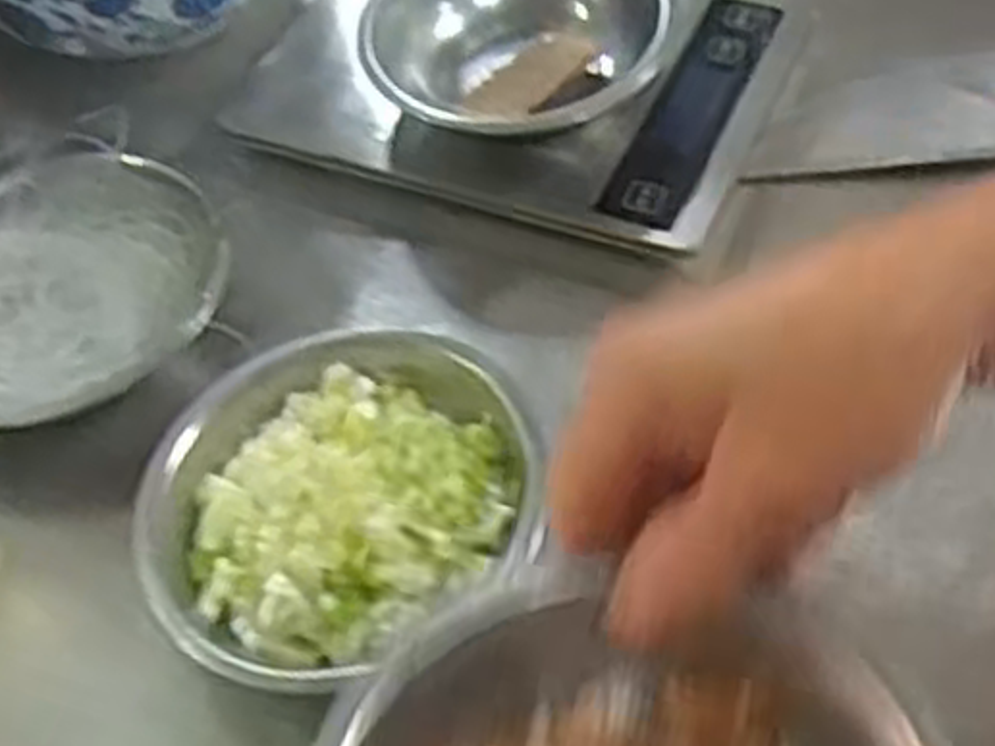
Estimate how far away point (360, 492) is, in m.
0.468
